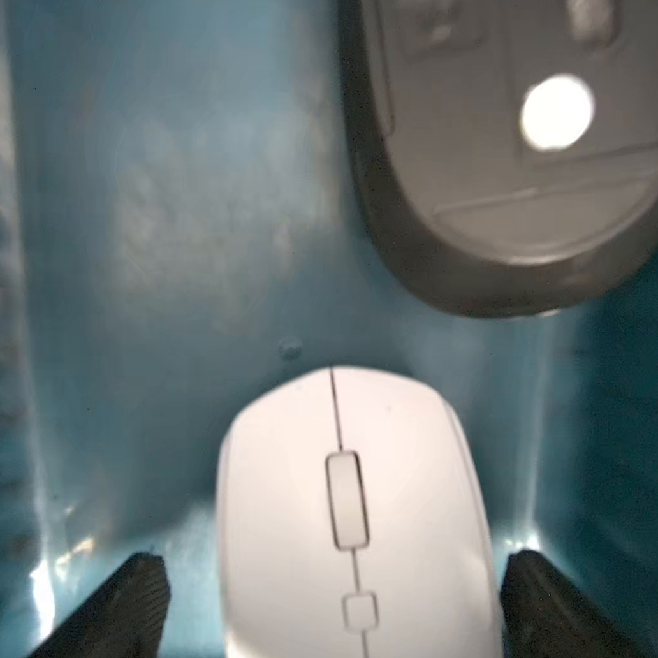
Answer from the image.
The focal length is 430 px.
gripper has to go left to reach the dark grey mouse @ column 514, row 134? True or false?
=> False.
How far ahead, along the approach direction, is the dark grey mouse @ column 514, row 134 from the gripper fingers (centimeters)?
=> I'd say 1.2 centimeters.
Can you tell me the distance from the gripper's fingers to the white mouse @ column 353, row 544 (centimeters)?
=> I'd put it at 1.7 centimeters.
